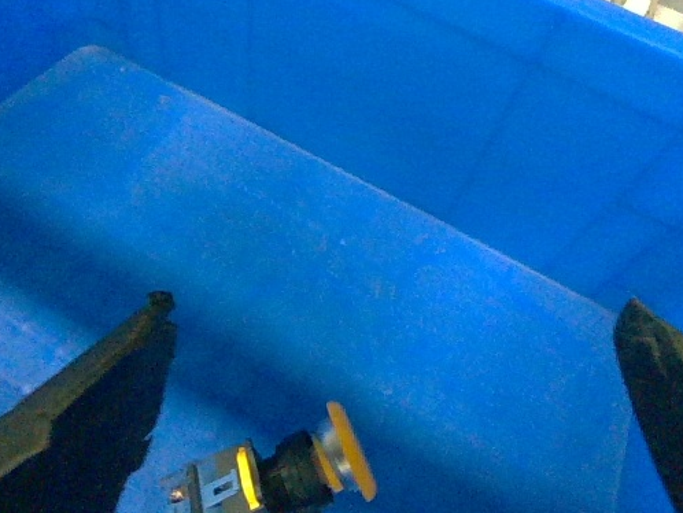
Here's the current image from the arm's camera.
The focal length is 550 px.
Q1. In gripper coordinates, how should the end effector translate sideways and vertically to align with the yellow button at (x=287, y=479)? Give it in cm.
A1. 3.1cm to the left / 12.5cm down.

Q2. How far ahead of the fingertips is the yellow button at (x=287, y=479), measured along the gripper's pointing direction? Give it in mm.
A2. 49mm.

